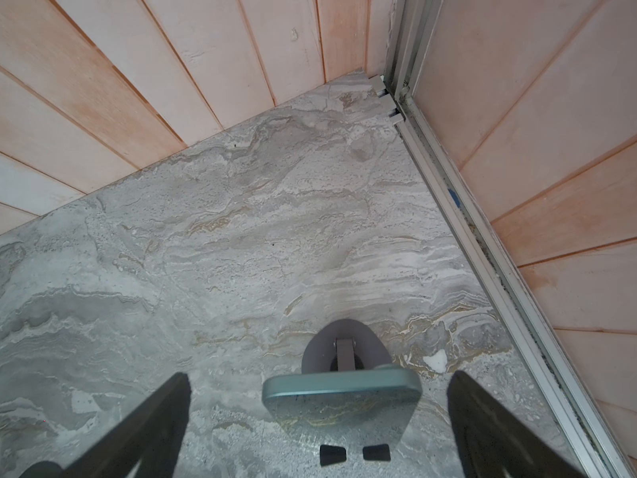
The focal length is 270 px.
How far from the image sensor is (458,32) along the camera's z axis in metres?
0.249

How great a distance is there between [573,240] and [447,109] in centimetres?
17.8

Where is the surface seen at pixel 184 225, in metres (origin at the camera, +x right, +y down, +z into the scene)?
(-0.155, -0.015, 0.308)

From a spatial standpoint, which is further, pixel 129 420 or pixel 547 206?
pixel 547 206

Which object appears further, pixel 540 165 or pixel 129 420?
pixel 540 165

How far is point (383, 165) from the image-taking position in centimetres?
29.9

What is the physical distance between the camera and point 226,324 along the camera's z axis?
280 mm

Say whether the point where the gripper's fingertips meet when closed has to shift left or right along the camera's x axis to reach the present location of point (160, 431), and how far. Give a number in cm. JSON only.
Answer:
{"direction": "left", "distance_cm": 4.4}

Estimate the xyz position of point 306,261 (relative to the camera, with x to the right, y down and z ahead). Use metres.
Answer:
(-0.013, 0.023, 0.285)

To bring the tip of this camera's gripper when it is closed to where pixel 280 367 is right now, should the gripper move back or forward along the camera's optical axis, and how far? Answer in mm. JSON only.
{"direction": "forward", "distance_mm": 171}

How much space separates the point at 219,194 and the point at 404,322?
24.2cm

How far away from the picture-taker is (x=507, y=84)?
0.229m

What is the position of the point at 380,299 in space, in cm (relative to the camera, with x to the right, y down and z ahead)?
(6.1, 5.7, 27.0)

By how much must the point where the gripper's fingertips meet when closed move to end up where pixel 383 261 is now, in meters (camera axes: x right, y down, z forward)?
(0.068, -0.027, 0.182)

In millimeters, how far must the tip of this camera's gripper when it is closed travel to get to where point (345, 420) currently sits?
67

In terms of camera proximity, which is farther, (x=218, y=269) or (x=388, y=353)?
(x=218, y=269)

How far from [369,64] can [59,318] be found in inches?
17.96

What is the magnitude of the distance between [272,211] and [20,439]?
0.340 meters

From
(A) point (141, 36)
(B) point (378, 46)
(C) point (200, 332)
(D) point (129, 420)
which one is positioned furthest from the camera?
(B) point (378, 46)

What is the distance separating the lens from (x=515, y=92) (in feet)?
0.737

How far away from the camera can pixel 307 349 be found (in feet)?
0.875

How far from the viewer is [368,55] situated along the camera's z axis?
31.7 cm

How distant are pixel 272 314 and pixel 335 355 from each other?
0.074 metres

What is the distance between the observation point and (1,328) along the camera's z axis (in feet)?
1.001

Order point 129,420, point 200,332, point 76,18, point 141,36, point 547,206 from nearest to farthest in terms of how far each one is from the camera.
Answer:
point 129,420
point 76,18
point 141,36
point 547,206
point 200,332

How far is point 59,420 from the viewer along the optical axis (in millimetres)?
277

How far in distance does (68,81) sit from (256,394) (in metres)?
0.308
